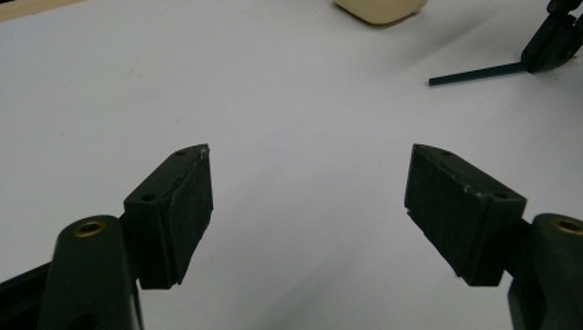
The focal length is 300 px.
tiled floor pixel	tiled floor not found
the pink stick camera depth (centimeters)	pink stick not visible
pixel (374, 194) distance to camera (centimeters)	18.1
